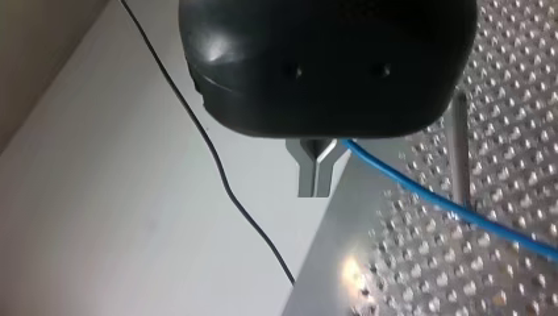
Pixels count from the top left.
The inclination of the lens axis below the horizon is 50°.
